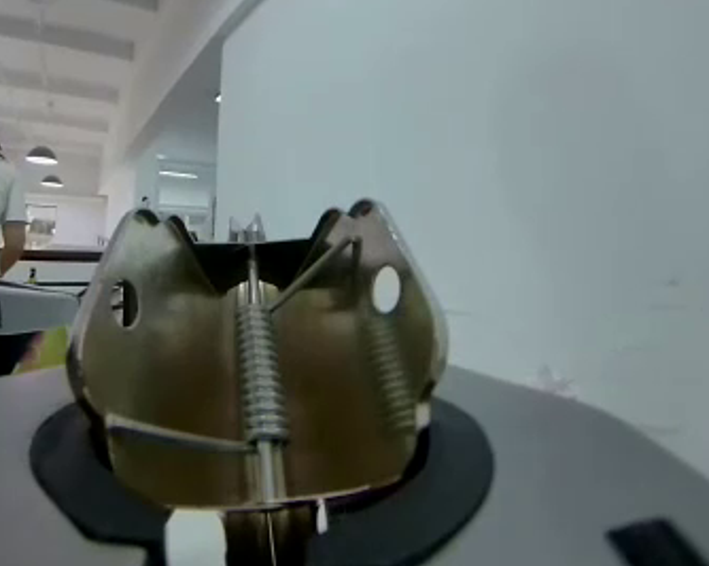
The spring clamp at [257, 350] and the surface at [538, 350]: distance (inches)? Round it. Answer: 21
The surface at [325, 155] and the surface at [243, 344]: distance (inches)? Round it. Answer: 29
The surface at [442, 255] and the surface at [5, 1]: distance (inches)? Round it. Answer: 174
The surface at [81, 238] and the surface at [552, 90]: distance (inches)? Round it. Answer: 243
